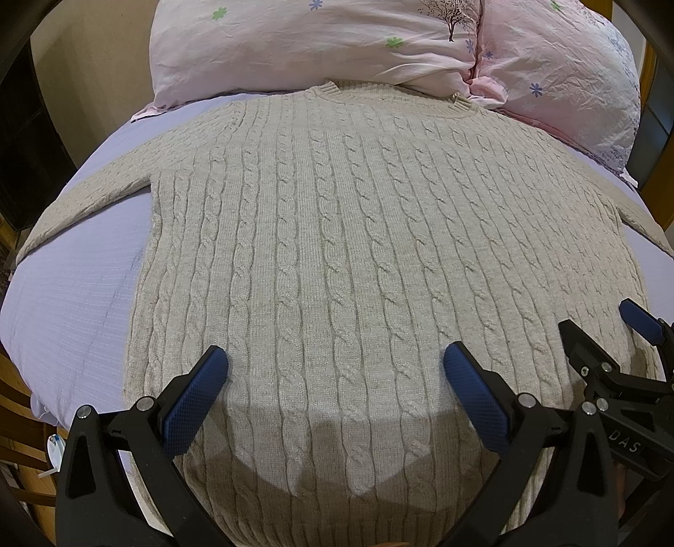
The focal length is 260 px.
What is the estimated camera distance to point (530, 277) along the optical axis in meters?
0.136

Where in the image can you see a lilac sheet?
[72,303]

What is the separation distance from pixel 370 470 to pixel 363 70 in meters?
0.413

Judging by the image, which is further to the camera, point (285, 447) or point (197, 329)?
point (197, 329)

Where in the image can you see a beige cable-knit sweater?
[337,261]

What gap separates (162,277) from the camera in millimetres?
138

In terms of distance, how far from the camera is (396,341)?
0.394 feet

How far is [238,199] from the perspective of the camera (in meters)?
0.170

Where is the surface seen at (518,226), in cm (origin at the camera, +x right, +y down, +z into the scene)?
(13.9, -3.7, 16.0)

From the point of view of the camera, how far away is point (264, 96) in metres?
0.293

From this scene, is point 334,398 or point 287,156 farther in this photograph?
point 287,156

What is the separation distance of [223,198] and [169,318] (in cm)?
9.3

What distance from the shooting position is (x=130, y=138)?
0.898ft

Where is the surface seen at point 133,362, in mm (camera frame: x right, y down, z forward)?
(-114, 49, 108)

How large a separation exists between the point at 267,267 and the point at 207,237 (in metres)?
0.049

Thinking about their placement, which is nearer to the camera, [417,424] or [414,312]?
[417,424]

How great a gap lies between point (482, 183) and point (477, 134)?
0.340 ft

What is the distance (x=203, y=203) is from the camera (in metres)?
0.168

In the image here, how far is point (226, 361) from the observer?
0.110 meters
